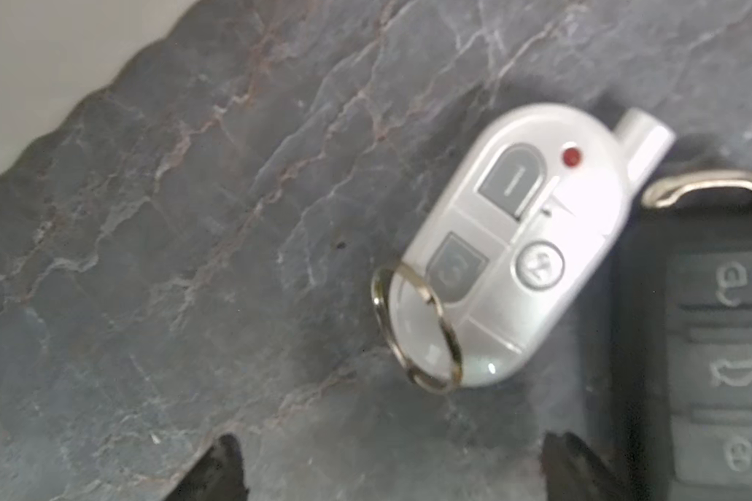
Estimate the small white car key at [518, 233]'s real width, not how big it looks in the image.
approximately 3.0 cm

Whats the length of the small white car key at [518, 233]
approximately 5.9 cm

